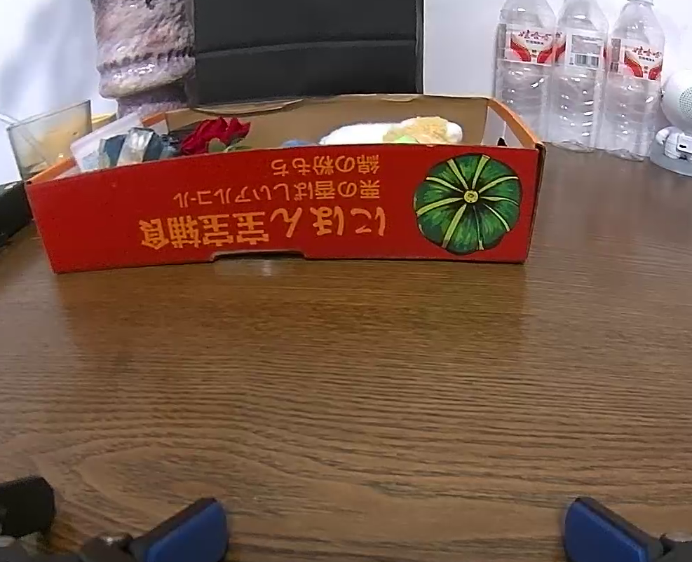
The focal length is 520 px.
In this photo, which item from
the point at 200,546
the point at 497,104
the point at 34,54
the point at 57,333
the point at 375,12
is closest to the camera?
the point at 200,546

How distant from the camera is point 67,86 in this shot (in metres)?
0.720

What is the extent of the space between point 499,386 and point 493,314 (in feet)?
0.185

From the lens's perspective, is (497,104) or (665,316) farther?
(497,104)

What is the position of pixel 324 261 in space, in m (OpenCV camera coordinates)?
(-0.013, -0.012, 0.311)

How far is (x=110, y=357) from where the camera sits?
0.238 metres

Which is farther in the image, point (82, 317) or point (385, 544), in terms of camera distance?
point (82, 317)

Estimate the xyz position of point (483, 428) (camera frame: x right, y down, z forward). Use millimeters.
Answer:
(50, 53, 179)

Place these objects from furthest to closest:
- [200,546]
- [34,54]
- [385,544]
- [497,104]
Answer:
[34,54] → [497,104] → [385,544] → [200,546]

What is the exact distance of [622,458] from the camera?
0.520ft

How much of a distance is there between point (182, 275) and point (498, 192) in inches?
7.47

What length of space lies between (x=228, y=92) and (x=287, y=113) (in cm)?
12.8

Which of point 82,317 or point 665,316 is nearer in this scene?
point 665,316

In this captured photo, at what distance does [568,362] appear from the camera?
0.210 m

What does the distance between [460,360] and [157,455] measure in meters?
0.130

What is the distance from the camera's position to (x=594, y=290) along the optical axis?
268 mm

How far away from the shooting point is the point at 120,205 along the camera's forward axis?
0.303 meters

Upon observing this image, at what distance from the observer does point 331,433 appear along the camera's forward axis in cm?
18.2

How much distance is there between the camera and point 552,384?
7.81 inches

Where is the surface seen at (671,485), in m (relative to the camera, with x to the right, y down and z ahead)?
(0.112, 0.067, 0.144)

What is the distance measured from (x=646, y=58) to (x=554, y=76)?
4.57 inches

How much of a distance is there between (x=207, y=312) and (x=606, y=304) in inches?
8.29

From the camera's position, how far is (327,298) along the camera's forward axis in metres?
0.270
